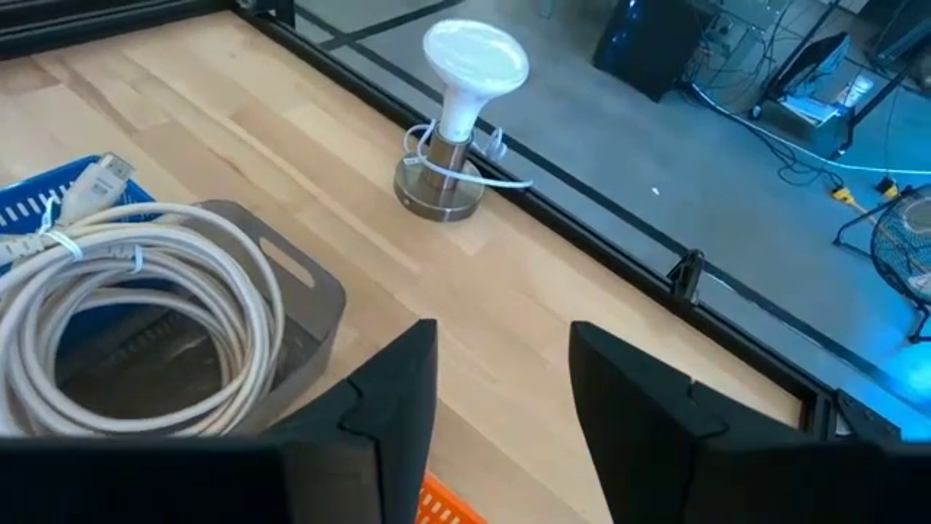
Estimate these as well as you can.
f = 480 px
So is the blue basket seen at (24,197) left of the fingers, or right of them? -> Left
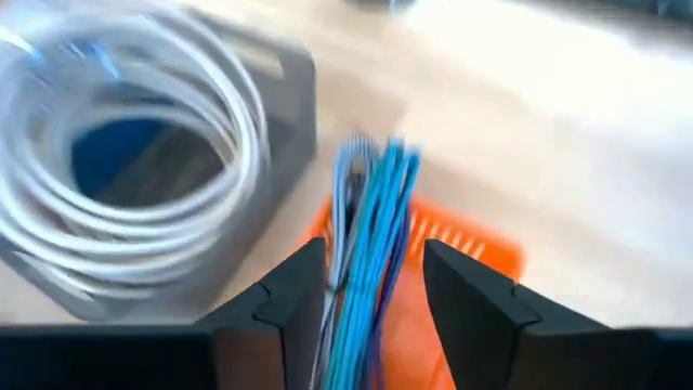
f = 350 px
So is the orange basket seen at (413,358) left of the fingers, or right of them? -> Right
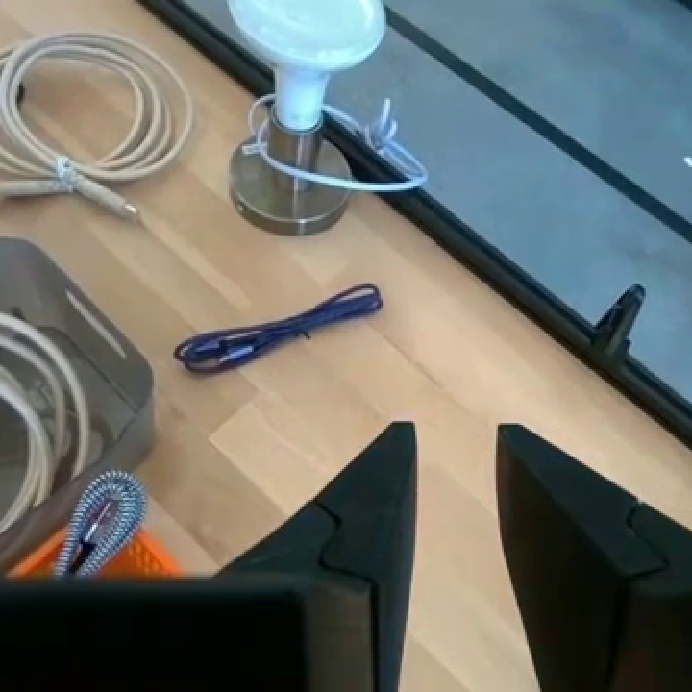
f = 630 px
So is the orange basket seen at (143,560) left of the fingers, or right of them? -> Left
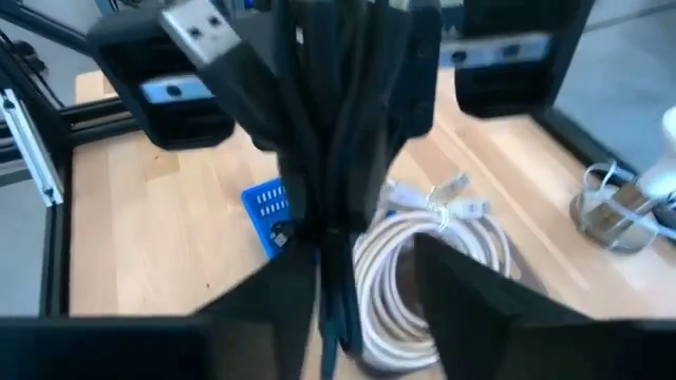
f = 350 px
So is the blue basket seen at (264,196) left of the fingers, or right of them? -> Left
